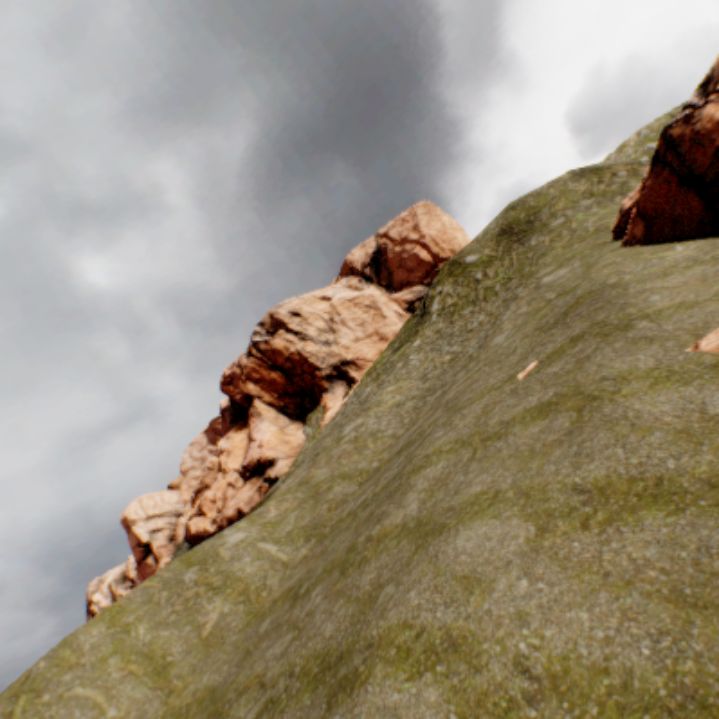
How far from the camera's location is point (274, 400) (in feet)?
165

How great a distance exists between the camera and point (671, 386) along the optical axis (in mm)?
10314

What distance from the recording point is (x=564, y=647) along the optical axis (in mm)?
6807

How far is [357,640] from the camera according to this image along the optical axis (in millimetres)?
10054

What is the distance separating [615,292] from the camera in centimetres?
1658

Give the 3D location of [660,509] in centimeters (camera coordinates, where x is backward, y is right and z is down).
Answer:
(-785, 431, 214)

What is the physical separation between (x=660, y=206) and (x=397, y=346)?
2468cm

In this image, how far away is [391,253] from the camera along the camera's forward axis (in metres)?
52.8

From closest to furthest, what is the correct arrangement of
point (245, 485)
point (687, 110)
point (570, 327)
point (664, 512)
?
point (664, 512) < point (570, 327) < point (687, 110) < point (245, 485)

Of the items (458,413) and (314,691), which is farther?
(458,413)

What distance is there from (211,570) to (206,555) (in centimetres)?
115

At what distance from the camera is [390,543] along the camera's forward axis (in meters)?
12.9

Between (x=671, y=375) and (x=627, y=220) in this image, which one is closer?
(x=671, y=375)

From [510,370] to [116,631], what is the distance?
15.5 metres

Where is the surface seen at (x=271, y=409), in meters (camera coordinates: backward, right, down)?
(-50.05, -7.33, 4.33)

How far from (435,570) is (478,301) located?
1117 inches

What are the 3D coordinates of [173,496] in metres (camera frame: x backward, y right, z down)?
(-61.05, -18.72, 14.07)

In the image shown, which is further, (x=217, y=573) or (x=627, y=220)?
(x=627, y=220)

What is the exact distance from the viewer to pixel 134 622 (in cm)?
1986

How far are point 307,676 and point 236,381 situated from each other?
43.9m

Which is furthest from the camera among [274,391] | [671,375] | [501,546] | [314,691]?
[274,391]

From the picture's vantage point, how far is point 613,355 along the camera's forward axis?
12738 mm

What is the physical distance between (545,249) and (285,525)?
69.8ft
